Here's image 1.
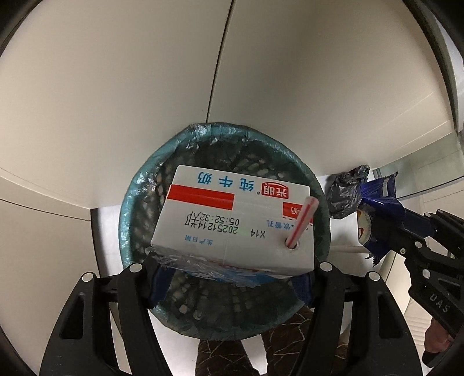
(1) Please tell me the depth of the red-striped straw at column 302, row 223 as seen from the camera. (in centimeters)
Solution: 6.3 cm
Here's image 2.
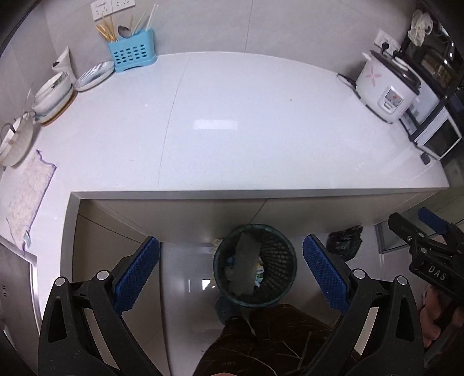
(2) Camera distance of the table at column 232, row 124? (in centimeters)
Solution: 34.0 cm
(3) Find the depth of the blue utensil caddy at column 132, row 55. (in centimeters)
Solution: 39.7 cm
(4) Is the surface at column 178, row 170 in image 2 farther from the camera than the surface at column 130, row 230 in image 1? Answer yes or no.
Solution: yes
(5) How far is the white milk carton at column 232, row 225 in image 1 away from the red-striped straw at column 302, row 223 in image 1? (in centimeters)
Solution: 2.7 cm
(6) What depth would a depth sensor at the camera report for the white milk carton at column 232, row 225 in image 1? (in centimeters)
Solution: 6.7 cm
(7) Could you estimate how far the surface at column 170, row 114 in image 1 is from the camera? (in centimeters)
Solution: 18.3 cm
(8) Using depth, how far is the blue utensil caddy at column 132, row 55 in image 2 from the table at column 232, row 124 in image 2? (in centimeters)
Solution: 46.1 cm
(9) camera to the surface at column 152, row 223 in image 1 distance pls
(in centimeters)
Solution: 23.4 cm
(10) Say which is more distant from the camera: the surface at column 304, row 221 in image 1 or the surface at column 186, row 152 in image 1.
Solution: the surface at column 186, row 152 in image 1
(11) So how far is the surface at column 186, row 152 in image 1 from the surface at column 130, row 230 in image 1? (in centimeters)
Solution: 12.0 cm
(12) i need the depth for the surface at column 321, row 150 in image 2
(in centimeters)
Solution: 33.5 cm
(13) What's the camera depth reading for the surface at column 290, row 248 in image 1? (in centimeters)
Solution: 6.5 cm
